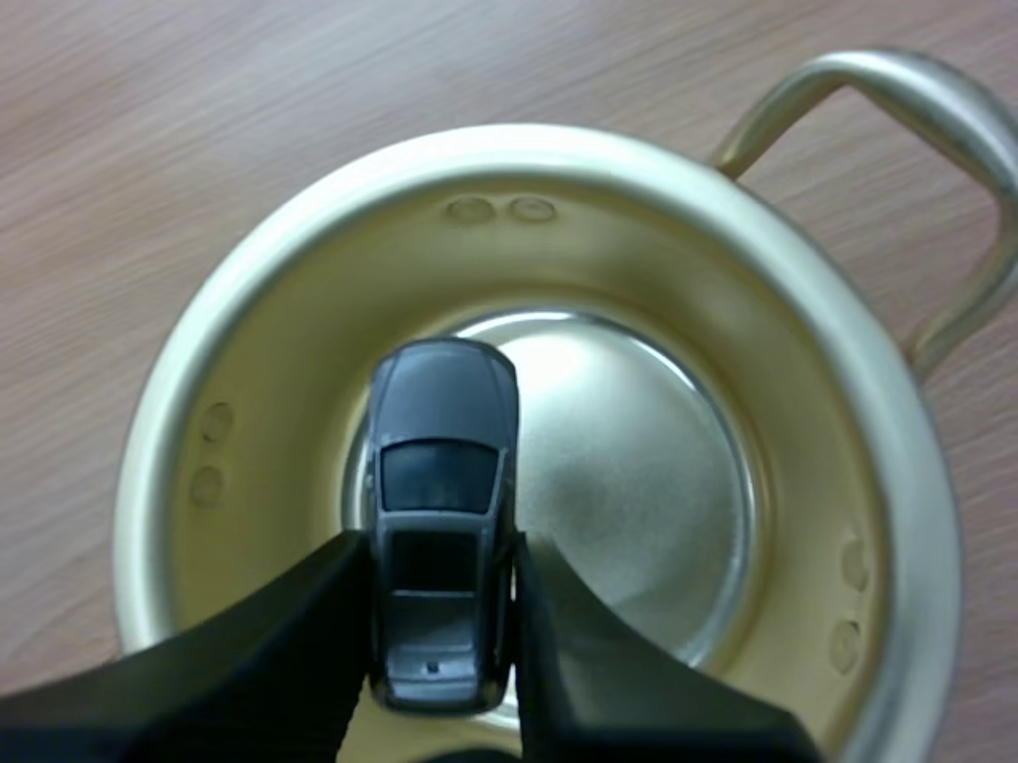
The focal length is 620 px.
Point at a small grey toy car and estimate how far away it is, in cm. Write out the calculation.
Location: (441, 460)
Edges: (442, 339), (442, 712)
Apparent size = 712 - 339 = 373 px
True size: about 6.3 cm
Depth = focal length * true size / apparent size = 620 * 6.3 / 373 = 10.5 cm
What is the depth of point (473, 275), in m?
0.17
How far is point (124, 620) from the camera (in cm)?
13.5
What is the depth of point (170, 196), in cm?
22.4
